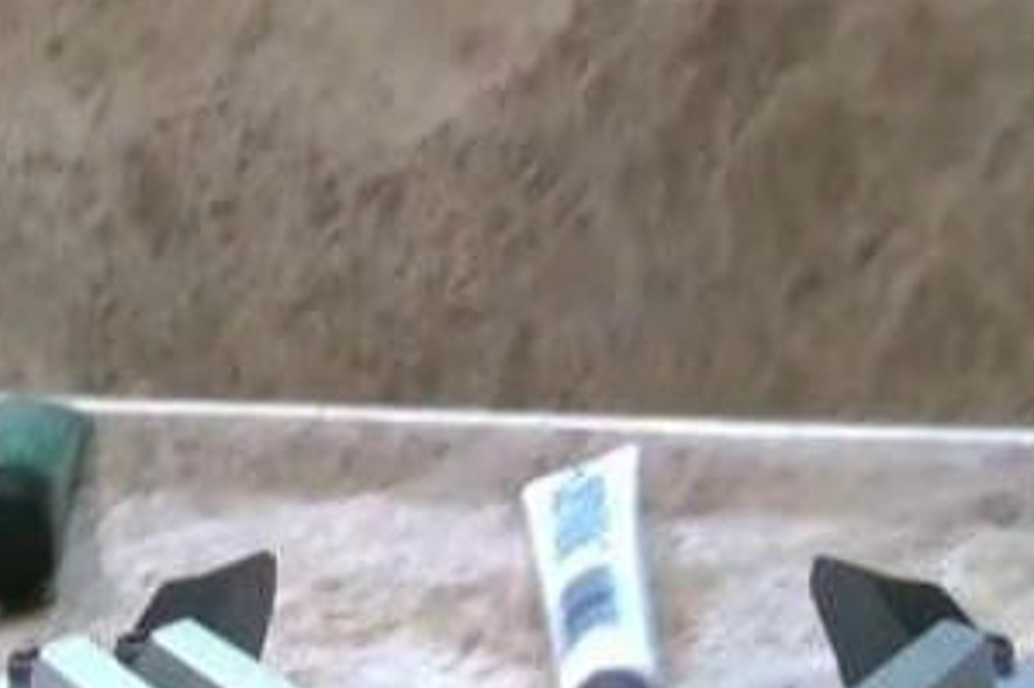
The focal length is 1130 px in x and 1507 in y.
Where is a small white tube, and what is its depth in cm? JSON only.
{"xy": [589, 575], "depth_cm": 26.8}
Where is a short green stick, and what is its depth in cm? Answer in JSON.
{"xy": [22, 492], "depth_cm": 29.5}
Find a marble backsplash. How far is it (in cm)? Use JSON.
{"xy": [478, 167], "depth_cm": 36.6}
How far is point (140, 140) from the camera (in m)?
0.38
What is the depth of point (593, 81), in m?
0.36
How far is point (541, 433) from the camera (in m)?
0.37
